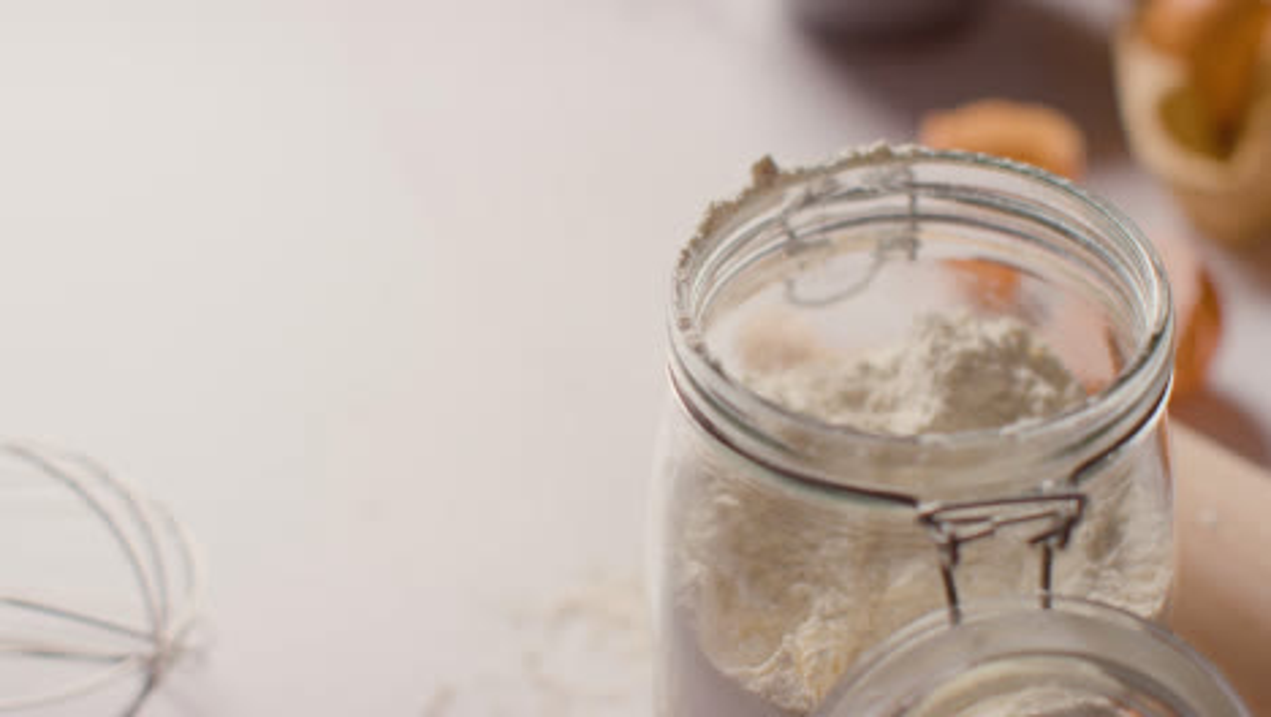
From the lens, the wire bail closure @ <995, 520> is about 0.415 metres away.
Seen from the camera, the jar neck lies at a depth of 0.405 metres.
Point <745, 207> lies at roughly 0.471 metres from the camera.
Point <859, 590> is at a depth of 0.438 metres.
